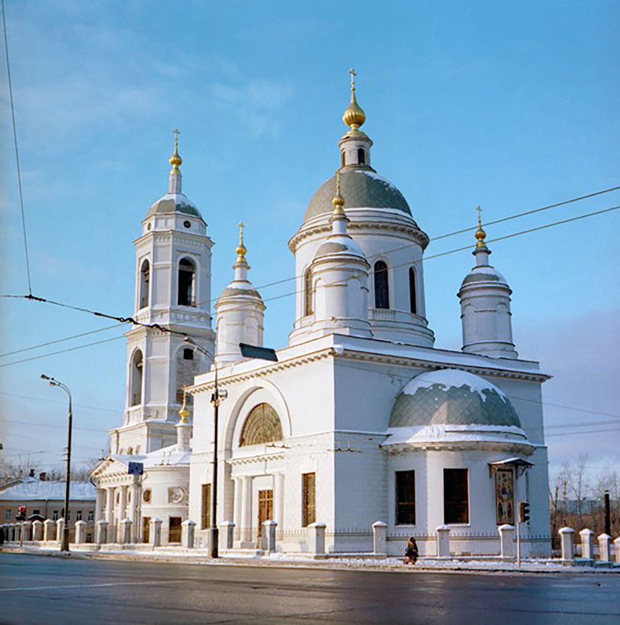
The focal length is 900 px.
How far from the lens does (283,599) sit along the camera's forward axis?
1335 cm

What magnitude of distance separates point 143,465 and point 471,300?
2014cm

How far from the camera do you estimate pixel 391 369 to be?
34.7m

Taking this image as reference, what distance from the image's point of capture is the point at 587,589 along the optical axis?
16.2 m

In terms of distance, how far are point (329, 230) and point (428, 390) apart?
9.58 metres

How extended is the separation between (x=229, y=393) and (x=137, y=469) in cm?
1039

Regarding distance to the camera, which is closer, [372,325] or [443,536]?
[443,536]

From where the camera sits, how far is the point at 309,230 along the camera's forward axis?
4053 cm

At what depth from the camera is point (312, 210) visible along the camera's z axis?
4134cm

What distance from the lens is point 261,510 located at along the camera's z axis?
121ft

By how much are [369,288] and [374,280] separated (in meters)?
0.57

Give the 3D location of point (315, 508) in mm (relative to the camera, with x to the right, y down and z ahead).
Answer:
(192, 7199, 33250)

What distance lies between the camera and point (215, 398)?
103 feet

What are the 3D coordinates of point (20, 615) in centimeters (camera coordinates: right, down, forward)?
(-350, 366, 1091)

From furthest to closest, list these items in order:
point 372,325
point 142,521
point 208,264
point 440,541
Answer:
1. point 208,264
2. point 142,521
3. point 372,325
4. point 440,541

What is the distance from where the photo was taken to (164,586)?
1595 centimetres

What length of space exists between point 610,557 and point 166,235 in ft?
113

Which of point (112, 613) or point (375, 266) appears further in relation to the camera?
point (375, 266)

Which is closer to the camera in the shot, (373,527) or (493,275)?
(373,527)

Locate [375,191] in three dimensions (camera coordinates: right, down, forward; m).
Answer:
(2.92, -5.39, 40.41)

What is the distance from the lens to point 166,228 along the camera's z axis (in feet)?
186

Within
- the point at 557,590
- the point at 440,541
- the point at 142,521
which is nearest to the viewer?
the point at 557,590

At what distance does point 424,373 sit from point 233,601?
2326 cm
